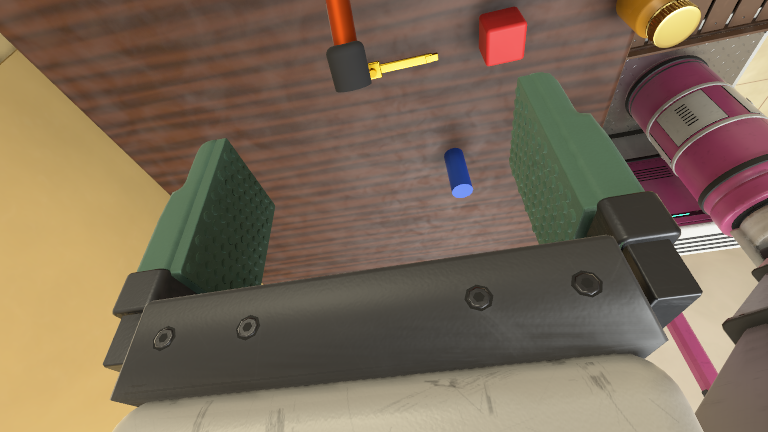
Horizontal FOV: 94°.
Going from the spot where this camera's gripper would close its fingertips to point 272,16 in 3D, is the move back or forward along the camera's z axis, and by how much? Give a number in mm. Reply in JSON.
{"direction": "forward", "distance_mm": 331}

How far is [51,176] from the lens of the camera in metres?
0.624

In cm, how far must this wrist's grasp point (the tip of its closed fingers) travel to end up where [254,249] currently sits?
5.6

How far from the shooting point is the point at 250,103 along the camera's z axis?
0.559 meters

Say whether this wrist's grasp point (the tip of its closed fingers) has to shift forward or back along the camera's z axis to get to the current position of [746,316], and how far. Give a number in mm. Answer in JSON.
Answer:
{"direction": "forward", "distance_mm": 200}

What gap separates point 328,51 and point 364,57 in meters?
0.025

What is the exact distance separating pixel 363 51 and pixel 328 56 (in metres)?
0.025

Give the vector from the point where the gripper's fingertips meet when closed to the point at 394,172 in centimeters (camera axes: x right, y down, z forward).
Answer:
(2.3, -6.1, 56.6)

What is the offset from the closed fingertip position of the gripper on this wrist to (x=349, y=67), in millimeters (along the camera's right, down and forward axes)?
(-22, -81, 122)

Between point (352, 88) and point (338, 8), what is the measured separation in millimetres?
56

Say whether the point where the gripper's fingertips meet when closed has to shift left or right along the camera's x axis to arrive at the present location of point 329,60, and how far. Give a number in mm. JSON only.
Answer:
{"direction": "left", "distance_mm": 36}

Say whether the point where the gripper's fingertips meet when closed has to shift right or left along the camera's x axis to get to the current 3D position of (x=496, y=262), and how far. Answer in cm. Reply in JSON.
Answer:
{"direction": "right", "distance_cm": 2.3}

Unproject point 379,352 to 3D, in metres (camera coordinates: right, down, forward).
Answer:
(-0.001, 0.023, 0.060)

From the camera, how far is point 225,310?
0.071 m

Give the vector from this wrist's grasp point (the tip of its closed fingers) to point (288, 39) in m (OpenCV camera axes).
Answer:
(-0.126, -0.215, 0.355)

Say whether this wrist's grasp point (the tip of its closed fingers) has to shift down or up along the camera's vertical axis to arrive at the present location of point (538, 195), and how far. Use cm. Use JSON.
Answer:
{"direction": "down", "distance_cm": 1.7}

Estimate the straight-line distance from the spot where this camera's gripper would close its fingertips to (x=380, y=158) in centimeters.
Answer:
54.2

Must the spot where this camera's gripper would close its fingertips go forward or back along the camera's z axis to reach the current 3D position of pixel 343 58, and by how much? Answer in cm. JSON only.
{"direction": "forward", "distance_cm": 11.8}

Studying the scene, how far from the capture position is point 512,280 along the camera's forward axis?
0.063 metres

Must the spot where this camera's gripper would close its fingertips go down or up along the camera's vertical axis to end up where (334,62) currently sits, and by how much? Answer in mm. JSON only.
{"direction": "up", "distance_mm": 84}
